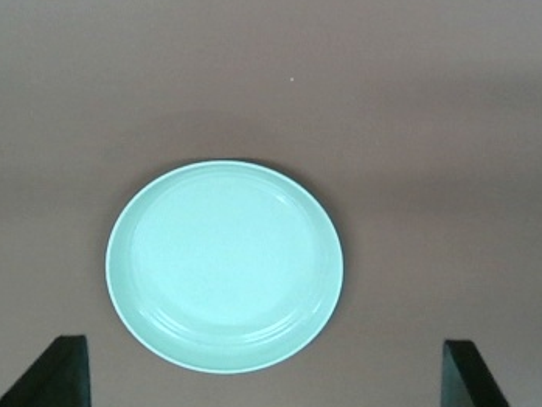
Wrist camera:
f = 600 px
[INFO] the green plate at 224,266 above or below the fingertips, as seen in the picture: Above.
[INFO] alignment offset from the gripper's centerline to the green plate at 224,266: 2.4 inches left / 3.8 inches down.
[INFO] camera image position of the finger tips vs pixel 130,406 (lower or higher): Higher.
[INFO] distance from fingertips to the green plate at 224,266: 14.5 inches.
